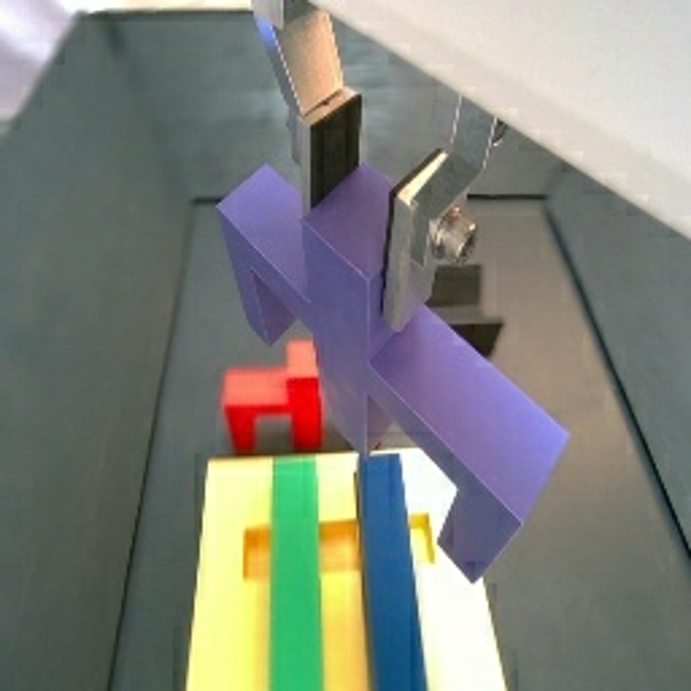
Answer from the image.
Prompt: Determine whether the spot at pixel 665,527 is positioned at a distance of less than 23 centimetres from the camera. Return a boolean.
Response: False

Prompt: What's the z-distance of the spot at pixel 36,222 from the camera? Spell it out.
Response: Forty-two centimetres

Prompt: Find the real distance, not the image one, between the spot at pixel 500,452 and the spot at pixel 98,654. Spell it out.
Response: Thirty-five centimetres

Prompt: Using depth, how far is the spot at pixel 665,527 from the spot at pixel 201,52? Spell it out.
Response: Seventy-two centimetres

